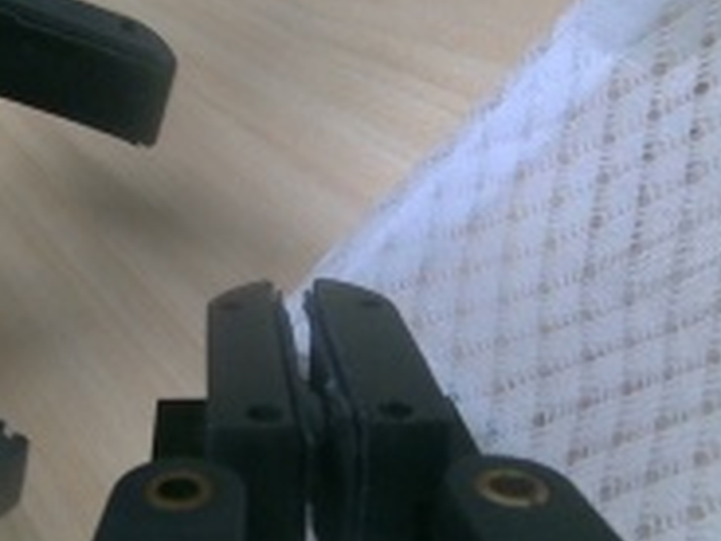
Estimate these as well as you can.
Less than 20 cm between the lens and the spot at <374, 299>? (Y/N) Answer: Y
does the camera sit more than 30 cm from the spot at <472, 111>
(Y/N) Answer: N
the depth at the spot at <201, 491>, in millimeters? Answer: about 67 mm
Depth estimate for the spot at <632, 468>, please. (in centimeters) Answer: about 13.9 cm
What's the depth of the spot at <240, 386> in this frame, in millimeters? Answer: about 80 mm
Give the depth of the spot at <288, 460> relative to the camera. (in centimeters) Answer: about 7.5 cm
